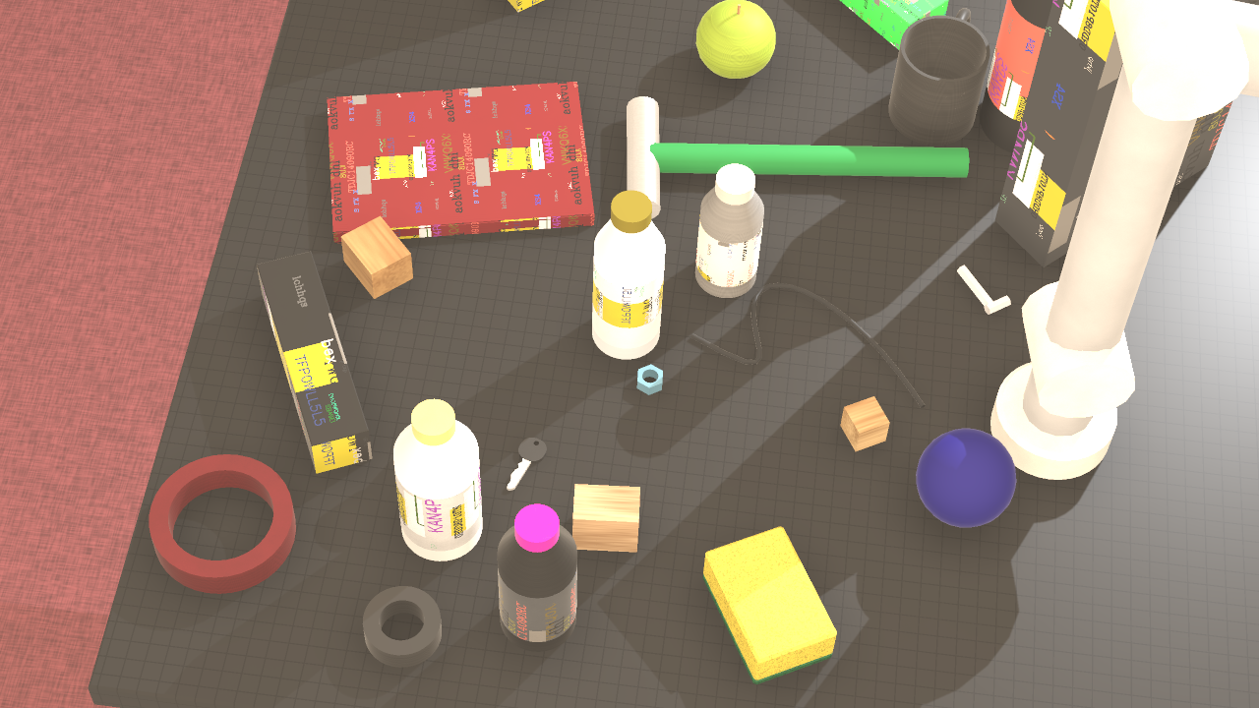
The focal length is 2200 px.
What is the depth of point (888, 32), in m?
1.906
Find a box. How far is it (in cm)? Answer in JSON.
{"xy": [314, 363], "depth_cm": 165.5}
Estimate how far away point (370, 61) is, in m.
1.884
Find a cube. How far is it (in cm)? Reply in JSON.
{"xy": [865, 424], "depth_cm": 165.6}
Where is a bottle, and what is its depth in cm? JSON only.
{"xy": [628, 279], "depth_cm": 162.9}
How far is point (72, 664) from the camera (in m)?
2.527
